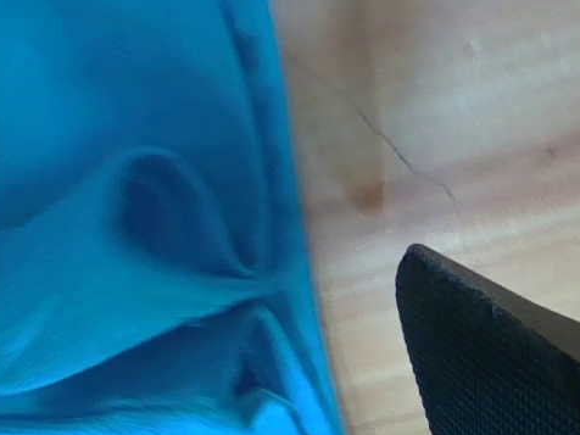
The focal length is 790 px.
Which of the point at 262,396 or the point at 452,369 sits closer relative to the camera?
the point at 452,369

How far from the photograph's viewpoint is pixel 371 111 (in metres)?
0.147

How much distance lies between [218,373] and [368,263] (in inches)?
1.54

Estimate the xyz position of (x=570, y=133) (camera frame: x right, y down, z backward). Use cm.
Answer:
(5.2, -1.6, -15.7)

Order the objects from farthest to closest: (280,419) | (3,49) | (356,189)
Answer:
(280,419) > (356,189) > (3,49)

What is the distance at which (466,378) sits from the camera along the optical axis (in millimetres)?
123

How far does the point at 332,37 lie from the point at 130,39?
0.114ft

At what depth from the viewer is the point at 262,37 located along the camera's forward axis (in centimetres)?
13.2

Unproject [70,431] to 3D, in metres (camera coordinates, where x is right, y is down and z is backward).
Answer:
(-0.050, 0.048, -0.175)

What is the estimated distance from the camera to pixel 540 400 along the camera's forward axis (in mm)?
100

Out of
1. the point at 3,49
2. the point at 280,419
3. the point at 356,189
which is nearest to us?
the point at 3,49

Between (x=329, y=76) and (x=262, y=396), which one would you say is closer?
(x=329, y=76)

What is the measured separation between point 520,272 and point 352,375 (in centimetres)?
4.4

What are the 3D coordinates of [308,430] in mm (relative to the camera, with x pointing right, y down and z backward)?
(3, 48, -185)

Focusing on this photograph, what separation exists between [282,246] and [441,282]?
34 mm

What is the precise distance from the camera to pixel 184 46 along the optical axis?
128 millimetres

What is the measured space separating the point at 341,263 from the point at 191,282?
0.113 feet

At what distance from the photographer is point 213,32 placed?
0.419 ft

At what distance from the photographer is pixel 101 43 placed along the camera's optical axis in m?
0.126

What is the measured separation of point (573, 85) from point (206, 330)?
8.4 centimetres

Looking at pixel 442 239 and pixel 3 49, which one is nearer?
pixel 3 49

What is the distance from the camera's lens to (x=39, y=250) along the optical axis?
13.7 cm

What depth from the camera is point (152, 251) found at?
0.475 feet
